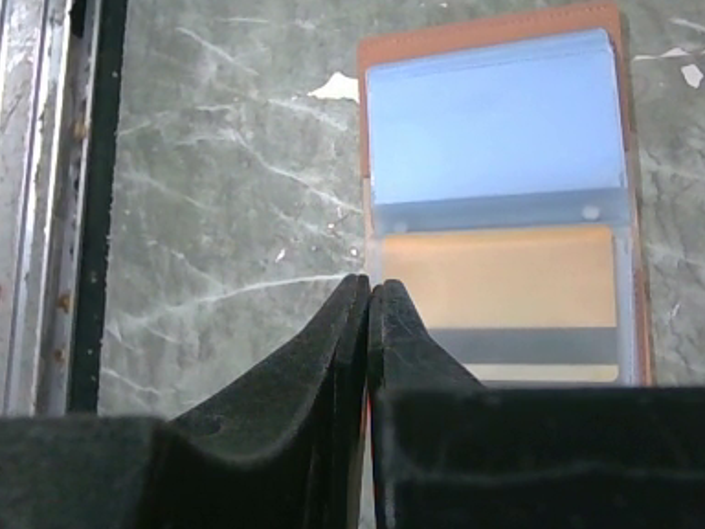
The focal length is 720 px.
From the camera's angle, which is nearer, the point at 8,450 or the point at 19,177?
the point at 8,450

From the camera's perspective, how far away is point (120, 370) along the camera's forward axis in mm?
332

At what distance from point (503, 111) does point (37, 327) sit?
9.41 inches

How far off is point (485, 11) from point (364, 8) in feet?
0.18

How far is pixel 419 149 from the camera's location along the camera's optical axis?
0.28 m

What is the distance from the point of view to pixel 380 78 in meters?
0.29

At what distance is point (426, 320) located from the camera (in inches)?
10.64

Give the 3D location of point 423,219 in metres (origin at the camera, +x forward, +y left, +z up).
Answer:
(0.275, -0.027, 0.017)

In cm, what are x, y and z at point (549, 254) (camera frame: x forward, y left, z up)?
(25.5, -7.1, 0.4)

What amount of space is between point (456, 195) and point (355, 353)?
17.4cm

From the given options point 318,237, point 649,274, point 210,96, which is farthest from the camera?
point 210,96

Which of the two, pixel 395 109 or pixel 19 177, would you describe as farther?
pixel 19 177

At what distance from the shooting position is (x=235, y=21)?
0.33 meters

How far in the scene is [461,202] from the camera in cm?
26.9

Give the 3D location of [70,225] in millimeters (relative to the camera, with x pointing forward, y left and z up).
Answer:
(359, 137, 20)

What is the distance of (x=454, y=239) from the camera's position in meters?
0.27

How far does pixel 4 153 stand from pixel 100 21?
82 millimetres

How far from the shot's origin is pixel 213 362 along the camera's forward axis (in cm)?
31.4

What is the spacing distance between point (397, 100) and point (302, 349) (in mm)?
197

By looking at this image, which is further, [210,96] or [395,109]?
[210,96]

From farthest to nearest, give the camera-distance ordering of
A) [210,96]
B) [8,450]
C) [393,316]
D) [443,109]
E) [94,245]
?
1. [94,245]
2. [210,96]
3. [443,109]
4. [393,316]
5. [8,450]

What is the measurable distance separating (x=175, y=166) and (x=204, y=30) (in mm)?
65

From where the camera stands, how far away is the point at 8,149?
14.54 inches
